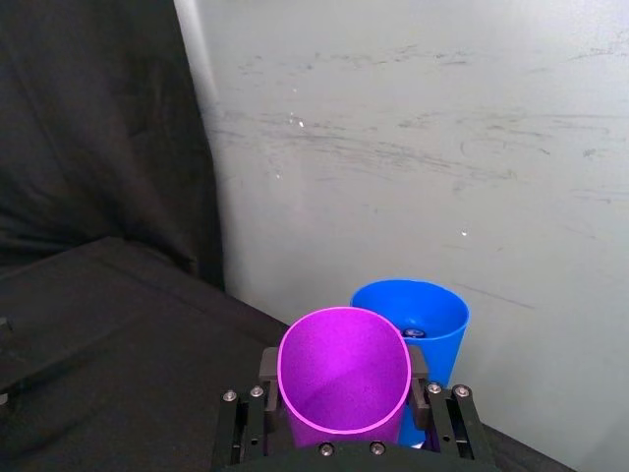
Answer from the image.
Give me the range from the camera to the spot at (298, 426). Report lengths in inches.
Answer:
Roughly 5.5 inches
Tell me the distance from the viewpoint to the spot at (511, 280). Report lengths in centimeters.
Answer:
Roughly 55.3 centimeters
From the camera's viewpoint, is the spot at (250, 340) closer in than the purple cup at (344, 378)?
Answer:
No
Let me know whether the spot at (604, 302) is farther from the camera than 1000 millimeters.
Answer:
No
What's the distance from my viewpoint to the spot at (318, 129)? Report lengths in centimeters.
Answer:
Roughly 69.1 centimeters
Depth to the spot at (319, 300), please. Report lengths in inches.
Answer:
Roughly 35.2 inches
